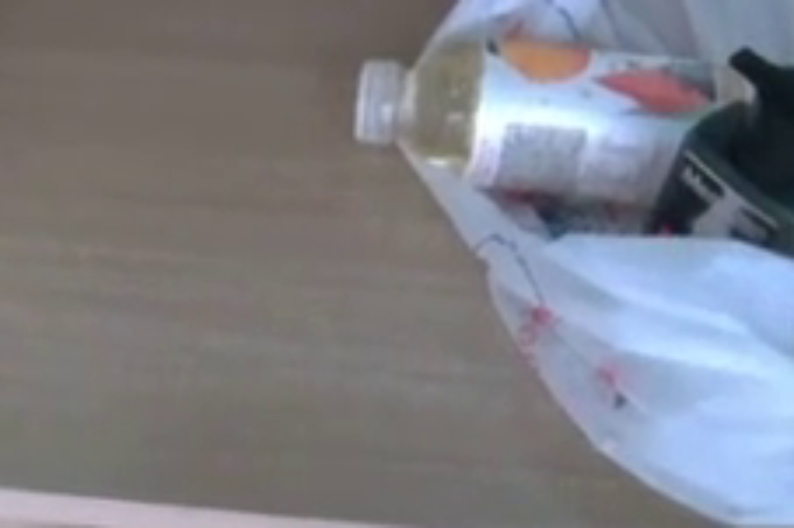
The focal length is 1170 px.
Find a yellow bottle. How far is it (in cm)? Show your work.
Location: (557, 120)
Opposite edges: (527, 190), (540, 44)
Apparent size = sqrt((540 - 527)**2 + (190 - 44)**2) = 147 px
Actual size ~ 6.8 cm
Depth = focal length * actual size / apparent size = 1170 * 6.8 / 147 = 54.1 cm
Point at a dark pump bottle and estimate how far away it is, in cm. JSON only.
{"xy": [753, 190], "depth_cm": 45.4}
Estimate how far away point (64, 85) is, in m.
0.626
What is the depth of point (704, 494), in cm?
45.2
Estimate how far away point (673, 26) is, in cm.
58.7
